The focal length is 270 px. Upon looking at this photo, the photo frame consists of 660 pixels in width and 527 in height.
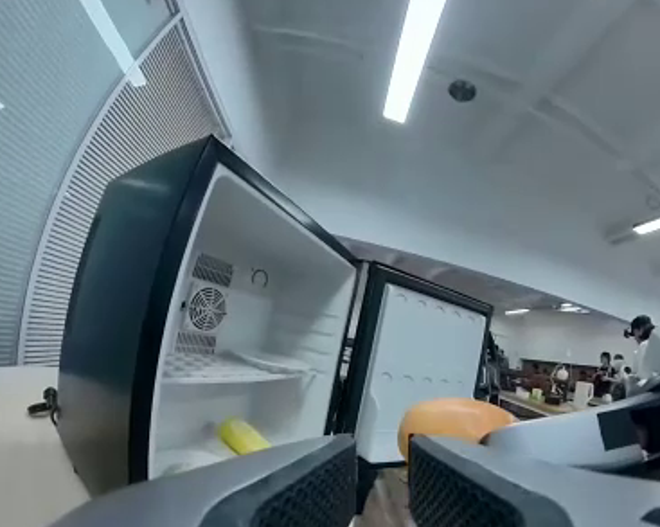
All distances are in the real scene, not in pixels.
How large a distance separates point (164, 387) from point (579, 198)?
186.32 inches

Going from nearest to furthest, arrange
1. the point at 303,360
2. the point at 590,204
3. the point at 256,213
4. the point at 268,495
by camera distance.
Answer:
1. the point at 268,495
2. the point at 256,213
3. the point at 303,360
4. the point at 590,204

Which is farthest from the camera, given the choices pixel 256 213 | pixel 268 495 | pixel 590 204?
pixel 590 204

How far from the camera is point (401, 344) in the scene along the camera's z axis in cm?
56.5

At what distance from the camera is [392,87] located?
6.024ft

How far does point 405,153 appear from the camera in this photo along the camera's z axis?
10.682 ft

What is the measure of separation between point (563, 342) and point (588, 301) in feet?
3.97

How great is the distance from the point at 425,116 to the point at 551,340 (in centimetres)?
434.1

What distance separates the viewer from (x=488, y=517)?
0.05 meters

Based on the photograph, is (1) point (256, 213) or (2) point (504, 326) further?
(2) point (504, 326)

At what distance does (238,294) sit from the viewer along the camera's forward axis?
1.889 ft

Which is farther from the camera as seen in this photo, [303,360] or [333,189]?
[333,189]

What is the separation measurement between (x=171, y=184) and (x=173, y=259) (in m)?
0.08

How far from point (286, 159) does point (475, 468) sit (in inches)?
139.41

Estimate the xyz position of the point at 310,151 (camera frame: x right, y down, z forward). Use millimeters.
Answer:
(-263, -1369, 3298)

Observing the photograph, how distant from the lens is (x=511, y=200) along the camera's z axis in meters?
3.12

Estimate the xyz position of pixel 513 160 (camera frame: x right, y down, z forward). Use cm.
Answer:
(228.4, -139.5, 293.3)

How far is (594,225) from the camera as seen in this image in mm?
3078

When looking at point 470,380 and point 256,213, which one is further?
point 470,380

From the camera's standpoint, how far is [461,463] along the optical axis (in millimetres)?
67

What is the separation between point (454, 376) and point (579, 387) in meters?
2.46

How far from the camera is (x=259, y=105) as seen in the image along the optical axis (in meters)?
2.52

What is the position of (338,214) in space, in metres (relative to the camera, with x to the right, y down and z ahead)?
(0.097, -0.559, 3.126)
